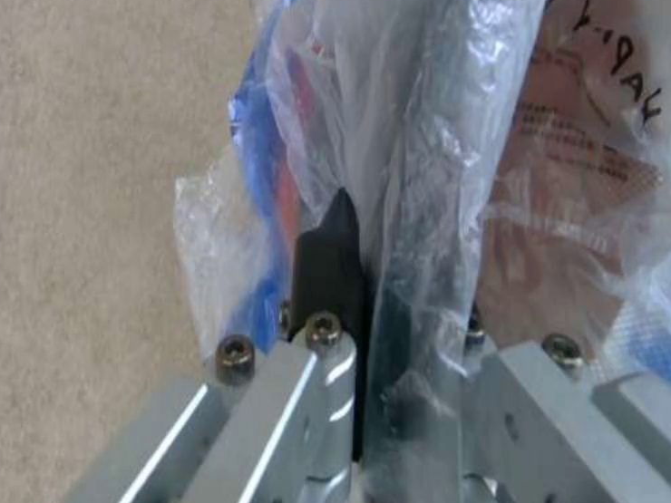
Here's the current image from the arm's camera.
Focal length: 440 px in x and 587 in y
Which is the more distant of pixel (582, 239) and pixel (574, 465)? Answer: Pixel (582, 239)
Measure the straight-line distance from pixel (564, 131) to pixel (148, 198). Round it. Answer: 14 in
Depth check: which is nearer the camera, pixel (148, 198) or pixel (564, 131)? Answer: Pixel (564, 131)
For this image, determine the depth of pixel (604, 441). Round it. Answer: 3 in
how far away is pixel (85, 265) from the camera in this shot
Round it. Answer: 15 in
Looking at this photo, what's the depth of pixel (32, 133)? Round it. Answer: 15 in
Distance between pixel (582, 239) and pixel (85, 265) please
Round it. Answer: 15 in
How far from pixel (32, 133) is pixel (604, 441)? Round it. Answer: 18 in
